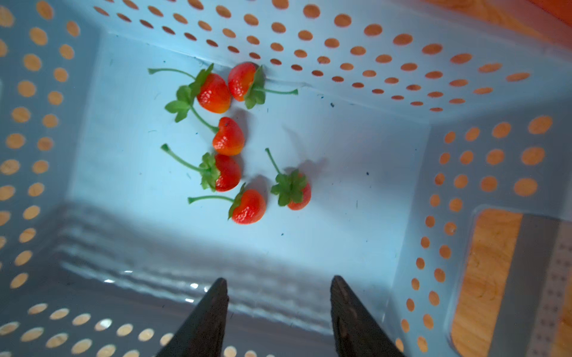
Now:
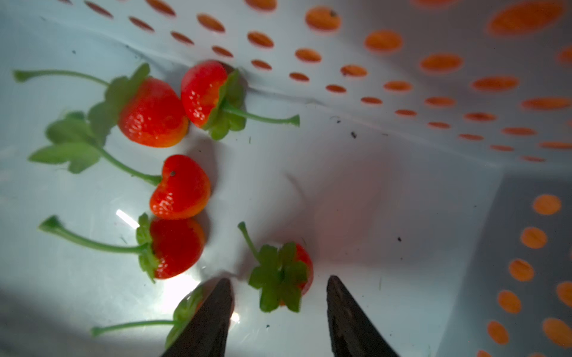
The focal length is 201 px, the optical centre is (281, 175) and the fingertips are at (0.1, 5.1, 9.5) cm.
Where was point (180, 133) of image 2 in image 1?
[227, 105]
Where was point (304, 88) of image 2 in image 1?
[300, 75]
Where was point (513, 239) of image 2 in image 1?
[436, 163]
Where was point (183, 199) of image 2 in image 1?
[231, 140]
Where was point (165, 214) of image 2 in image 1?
[222, 148]
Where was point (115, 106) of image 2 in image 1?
[199, 84]
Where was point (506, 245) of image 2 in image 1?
[433, 168]
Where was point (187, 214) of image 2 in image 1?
[233, 152]
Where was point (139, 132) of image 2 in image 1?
[208, 101]
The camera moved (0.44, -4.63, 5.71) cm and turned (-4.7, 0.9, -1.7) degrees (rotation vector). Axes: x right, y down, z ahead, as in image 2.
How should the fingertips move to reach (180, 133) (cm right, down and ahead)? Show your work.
Match in image 1: (227, 105)
Lens distortion: small, but non-square pixels can throw off triangulation
Estimated depth ≈ 9.1 cm
Right of the camera = (x - centre x) × depth / focal length = (180 - 281) × 9.1 / 201 = -4.6 cm
Down from the camera = (y - centre y) × depth / focal length = (133 - 175) × 9.1 / 201 = -1.9 cm
From the fingertips = (right, down, depth) - fingertips = (-4.6, -1.9, 9.1) - (0.1, 5.1, 9.5) = (-4.7, -7.0, -0.4) cm
Would closing now pinch that exact spot? no
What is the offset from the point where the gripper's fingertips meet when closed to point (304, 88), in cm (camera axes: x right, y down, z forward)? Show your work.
Match in image 1: (300, 75)
Lens distortion: small, but non-square pixels can throw off triangulation
Estimated depth ≈ 8.5 cm
Right of the camera ≈ 1.0 cm
Down from the camera ≈ -3.5 cm
From the fingertips = (right, down, depth) - fingertips = (1.0, -3.5, 8.5) - (0.1, 5.1, 9.5) = (0.9, -8.6, -1.0) cm
Would closing now pinch that exact spot? no
